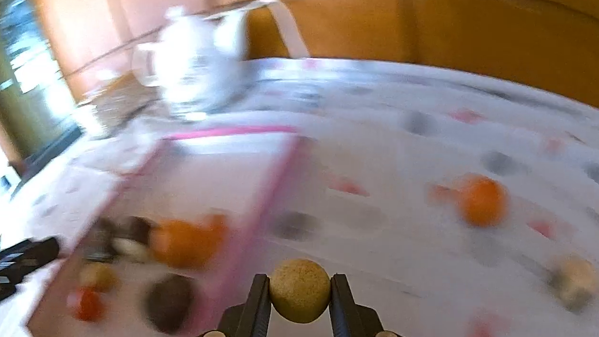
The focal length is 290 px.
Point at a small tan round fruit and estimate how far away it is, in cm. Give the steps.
Pixel: (299, 296)
Endpoints: (269, 291), (329, 291)
Apparent size = 329 − 269 = 60 px
True size ≈ 2.3 cm
Depth = focal length × true size / apparent size = 290 × 2.3 / 60 = 11.1 cm
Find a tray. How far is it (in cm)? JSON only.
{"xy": [268, 196], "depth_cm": 22.4}
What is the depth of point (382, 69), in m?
0.394
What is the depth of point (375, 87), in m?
0.395
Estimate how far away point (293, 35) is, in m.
0.459
